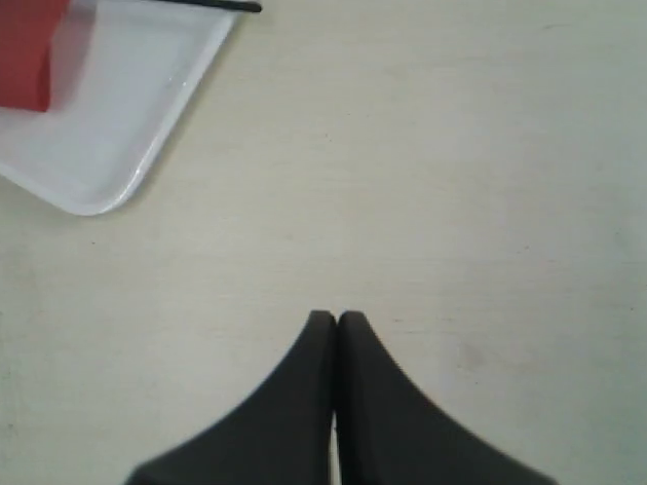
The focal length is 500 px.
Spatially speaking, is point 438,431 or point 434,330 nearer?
point 438,431

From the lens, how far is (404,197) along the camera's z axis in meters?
0.299

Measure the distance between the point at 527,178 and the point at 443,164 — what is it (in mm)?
49

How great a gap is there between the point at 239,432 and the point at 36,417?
28.8 cm

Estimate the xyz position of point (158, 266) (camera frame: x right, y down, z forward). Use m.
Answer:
(-0.097, 0.014, 0.301)

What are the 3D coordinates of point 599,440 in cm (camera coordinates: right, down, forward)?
(15.3, 10.9, 28.7)

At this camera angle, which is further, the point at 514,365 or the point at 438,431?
the point at 514,365

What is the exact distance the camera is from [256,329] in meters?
0.296

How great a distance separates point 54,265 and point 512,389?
275mm

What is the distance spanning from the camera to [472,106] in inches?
11.78

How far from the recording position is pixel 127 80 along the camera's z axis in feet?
1.006

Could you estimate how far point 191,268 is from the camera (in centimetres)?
30.0

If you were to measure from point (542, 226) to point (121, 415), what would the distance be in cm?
26.5

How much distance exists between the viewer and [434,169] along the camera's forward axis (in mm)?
299

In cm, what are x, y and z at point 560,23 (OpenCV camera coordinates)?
(14.0, -13.0, 29.8)

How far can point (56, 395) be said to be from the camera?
0.299 m

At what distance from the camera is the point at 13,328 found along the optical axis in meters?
0.303

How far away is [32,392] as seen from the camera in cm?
30.0

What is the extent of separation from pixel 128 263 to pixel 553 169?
0.256 metres

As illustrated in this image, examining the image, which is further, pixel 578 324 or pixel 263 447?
pixel 578 324

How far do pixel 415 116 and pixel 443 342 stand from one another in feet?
0.437
